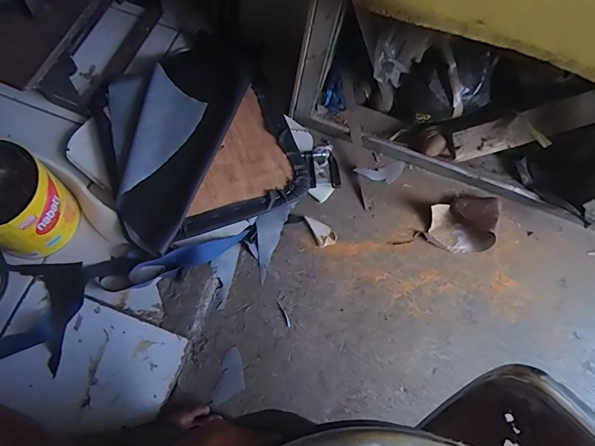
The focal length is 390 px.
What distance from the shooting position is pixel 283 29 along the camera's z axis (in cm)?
80.8

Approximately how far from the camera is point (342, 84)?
2.733ft

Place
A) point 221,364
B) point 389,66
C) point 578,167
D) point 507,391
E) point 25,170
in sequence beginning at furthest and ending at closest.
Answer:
point 578,167 → point 389,66 → point 221,364 → point 25,170 → point 507,391

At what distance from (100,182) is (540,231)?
850 millimetres

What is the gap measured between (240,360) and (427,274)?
376 mm

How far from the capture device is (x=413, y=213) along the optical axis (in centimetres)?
79.6

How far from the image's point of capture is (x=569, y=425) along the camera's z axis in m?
0.397

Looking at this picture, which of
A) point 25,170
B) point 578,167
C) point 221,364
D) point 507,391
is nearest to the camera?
point 507,391

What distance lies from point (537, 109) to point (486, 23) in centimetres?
36.4

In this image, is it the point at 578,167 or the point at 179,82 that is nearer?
the point at 179,82

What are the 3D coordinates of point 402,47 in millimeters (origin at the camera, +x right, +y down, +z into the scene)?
(186, -315, 725)

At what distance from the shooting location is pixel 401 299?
73.2 cm

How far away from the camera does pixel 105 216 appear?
0.649 metres

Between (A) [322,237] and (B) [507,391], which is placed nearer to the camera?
(B) [507,391]

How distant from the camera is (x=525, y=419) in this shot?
0.422 meters

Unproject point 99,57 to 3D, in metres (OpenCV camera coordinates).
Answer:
(-0.417, -0.348, 0.789)

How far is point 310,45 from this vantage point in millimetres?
648

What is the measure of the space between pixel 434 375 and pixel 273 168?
0.451 metres

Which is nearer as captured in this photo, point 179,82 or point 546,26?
point 546,26

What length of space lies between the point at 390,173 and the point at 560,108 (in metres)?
0.317

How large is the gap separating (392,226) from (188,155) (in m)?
0.411

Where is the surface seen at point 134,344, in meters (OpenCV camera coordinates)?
(-0.269, 0.200, 0.624)

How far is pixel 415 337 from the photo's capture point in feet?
2.335
